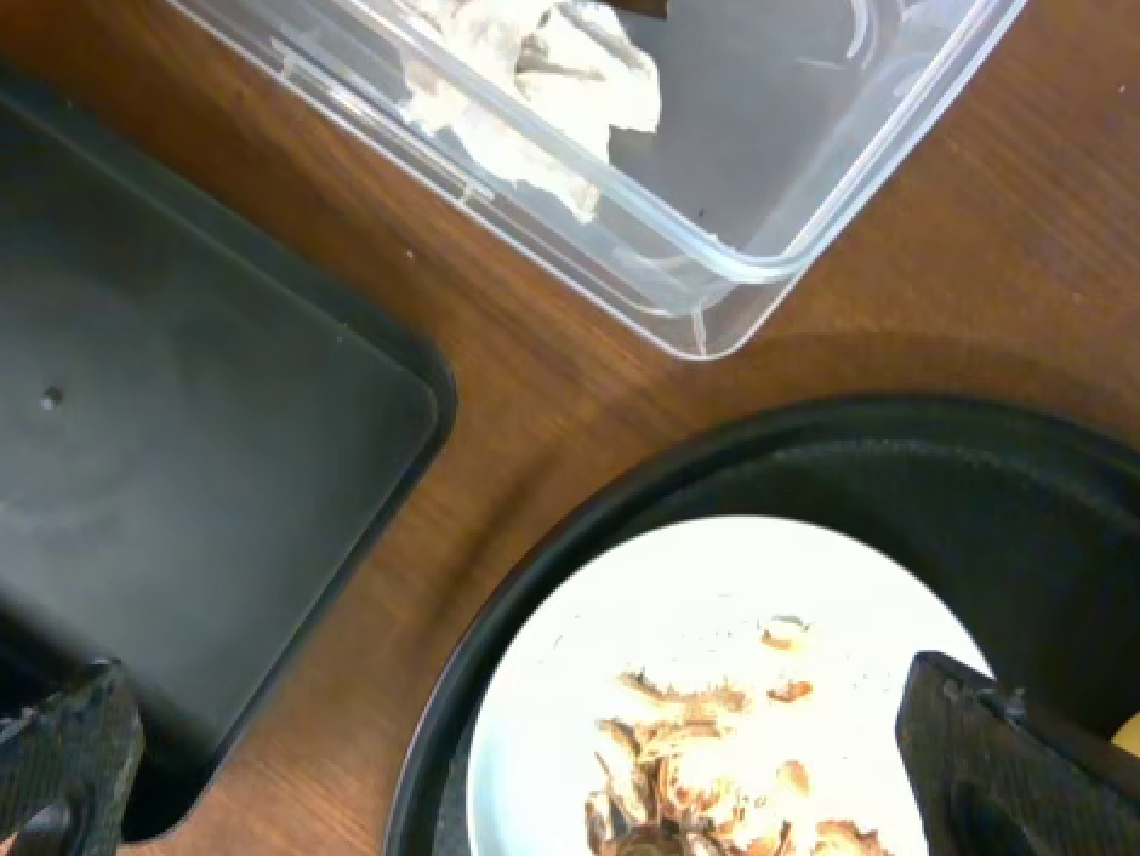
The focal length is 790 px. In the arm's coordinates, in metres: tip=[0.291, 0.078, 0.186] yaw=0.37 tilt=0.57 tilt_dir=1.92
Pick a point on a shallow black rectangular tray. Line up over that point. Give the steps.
Shallow black rectangular tray: pixel (100, 428)
Spot straight below the gripper: (517, 575)
Gap right in the image ≈ -0.156 m
Gap up in the image ≈ 0.052 m
Image right, in the arm's axes = (cos(yaw), sin(yaw)) = (cos(0.37), sin(0.37)) = (0.932, 0.362)
Image up, in the arm's axes = (-sin(yaw), cos(yaw)) = (-0.362, 0.932)
Move = gap right × image right + gap up × image up = -0.156 × (0.932, 0.362) + 0.052 × (-0.362, 0.932) = (-0.164, -0.008) m
New position = tip + move = (0.291, 0.078) + (-0.164, -0.008) = (0.127, 0.070) m
Length of the move = √((-0.164)² + (-0.008)²) = 0.164 m
Lined up to begin with (within 0.02 m)? 0.164 ≥ 0.02, so no
